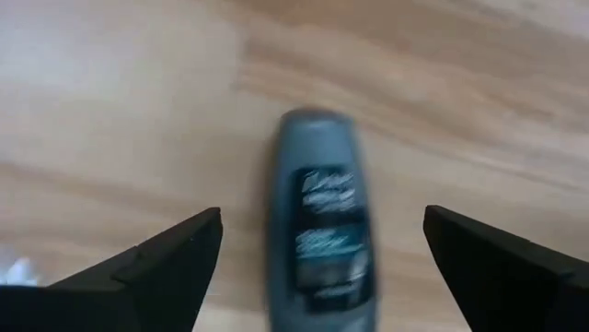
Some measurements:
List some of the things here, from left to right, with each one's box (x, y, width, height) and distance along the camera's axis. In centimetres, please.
1. clear plastic object: [0, 247, 39, 39], 13.0 cm
2. dark gray bottle: [267, 110, 110, 222], 12.5 cm

